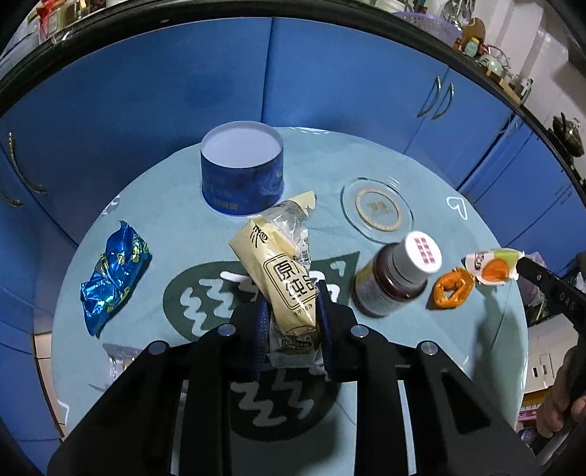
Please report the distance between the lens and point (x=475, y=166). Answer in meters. Somewhere near 0.841 m.
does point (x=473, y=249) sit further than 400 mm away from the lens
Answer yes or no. No.
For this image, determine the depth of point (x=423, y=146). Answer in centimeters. About 49.6 cm.
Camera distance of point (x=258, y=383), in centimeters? It's roughly 13.0 cm from the lens.
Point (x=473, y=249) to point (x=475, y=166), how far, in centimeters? approx 99.5 cm
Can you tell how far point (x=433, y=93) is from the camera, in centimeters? The camera is 33.4 cm from point (x=433, y=93).
